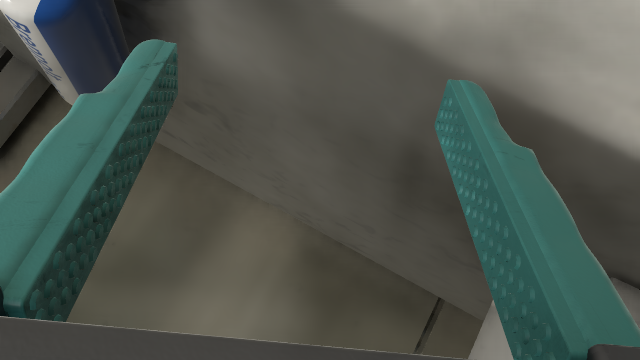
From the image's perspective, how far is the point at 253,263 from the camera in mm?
586

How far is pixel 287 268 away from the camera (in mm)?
587

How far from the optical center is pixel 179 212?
595 mm

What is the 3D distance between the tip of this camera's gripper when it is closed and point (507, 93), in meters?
0.08

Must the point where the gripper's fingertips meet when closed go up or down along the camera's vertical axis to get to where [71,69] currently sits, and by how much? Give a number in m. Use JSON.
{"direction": "up", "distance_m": 0.033}

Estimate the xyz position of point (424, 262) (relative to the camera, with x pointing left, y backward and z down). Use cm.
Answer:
(-9.2, -47.5, 7.3)

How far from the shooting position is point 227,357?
0.06m

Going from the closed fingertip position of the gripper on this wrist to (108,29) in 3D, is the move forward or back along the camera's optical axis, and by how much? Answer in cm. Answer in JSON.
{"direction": "forward", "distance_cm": 12.5}

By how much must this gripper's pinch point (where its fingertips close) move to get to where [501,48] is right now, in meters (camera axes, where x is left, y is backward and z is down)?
(-0.065, -0.019, -0.016)

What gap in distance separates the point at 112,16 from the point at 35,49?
4.3 cm

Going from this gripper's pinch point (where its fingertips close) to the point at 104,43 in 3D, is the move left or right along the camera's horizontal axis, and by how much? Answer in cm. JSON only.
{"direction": "left", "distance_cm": 11.6}

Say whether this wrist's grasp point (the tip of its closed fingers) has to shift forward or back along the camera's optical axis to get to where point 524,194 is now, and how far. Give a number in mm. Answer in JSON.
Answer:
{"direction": "back", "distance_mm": 51}

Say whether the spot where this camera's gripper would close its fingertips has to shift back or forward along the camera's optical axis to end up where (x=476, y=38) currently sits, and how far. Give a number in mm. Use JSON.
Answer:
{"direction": "forward", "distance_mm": 21}

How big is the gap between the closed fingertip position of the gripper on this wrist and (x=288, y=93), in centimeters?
14.1

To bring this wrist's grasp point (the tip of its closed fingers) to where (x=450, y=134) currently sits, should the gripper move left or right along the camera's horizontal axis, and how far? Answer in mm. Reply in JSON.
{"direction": "right", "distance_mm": 40}

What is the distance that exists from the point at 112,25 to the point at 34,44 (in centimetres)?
4.1

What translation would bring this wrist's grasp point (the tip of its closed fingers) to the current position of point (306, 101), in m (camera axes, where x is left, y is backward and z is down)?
(0.005, -0.136, -0.015)

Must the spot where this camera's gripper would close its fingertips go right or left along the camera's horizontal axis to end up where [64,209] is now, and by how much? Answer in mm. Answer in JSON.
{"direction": "left", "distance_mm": 42}

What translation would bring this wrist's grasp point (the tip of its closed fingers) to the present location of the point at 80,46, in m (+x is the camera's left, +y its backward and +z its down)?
(0.122, -0.115, -0.041)

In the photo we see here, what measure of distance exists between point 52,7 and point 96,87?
0.09 meters
